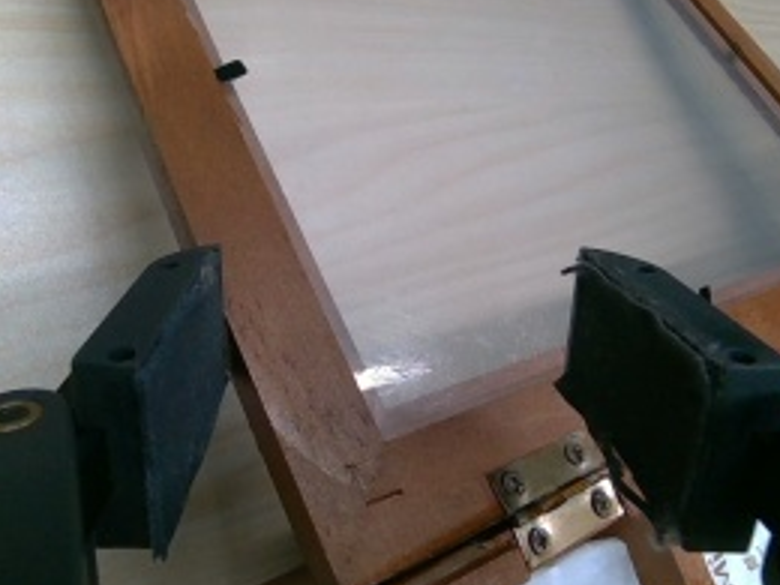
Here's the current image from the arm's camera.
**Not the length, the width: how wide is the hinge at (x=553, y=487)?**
Roughly 0.6 in

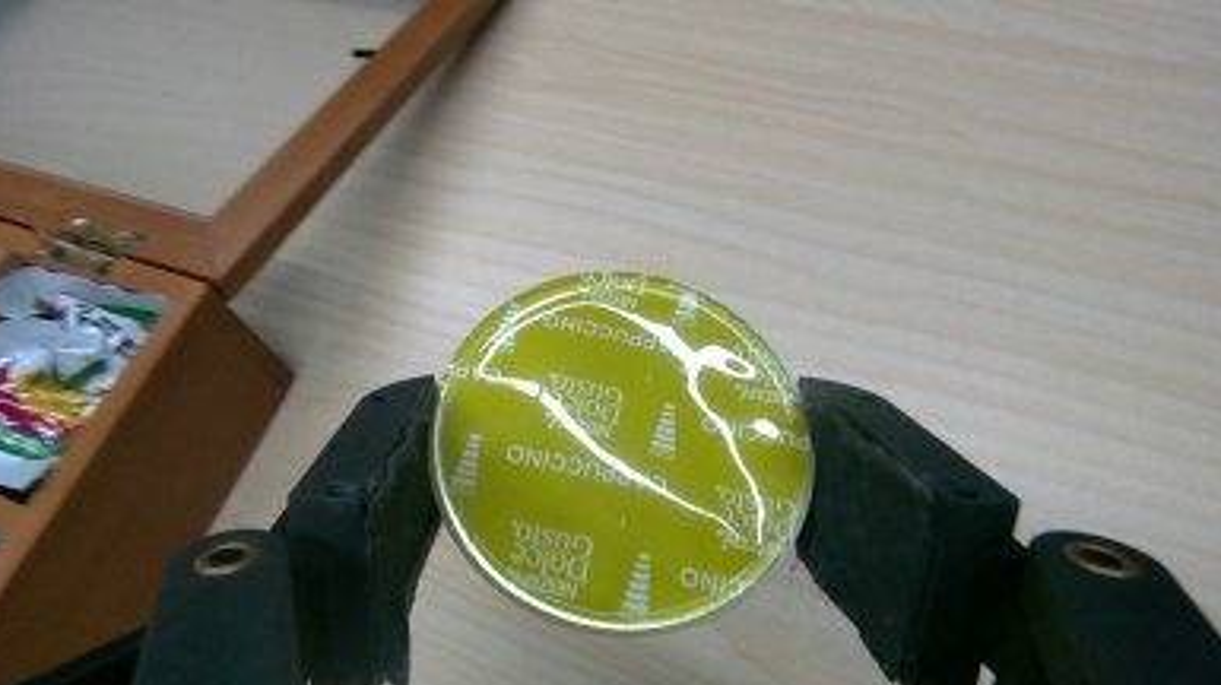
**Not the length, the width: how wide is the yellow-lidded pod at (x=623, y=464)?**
Roughly 1.8 in

